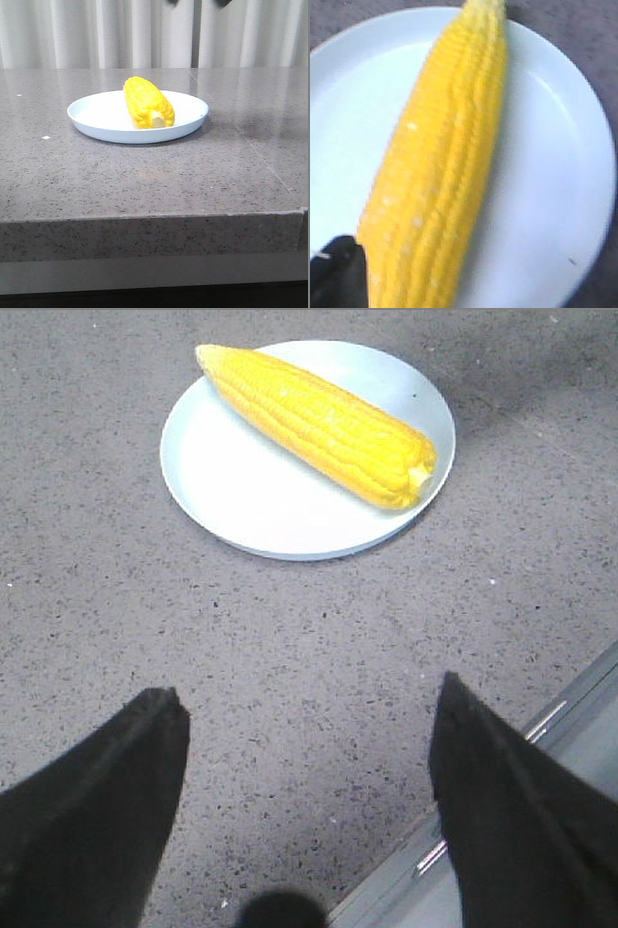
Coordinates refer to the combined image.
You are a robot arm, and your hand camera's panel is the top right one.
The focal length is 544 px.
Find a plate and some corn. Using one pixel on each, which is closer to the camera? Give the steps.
Plate: pixel (551, 158), depth ~ 27.8 cm
Corn: pixel (441, 169), depth ~ 23.5 cm
Comparison: 23.5 < 27.8
Closer: corn
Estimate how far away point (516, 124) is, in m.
0.286
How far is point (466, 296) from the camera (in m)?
0.260
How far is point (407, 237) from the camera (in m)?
0.225
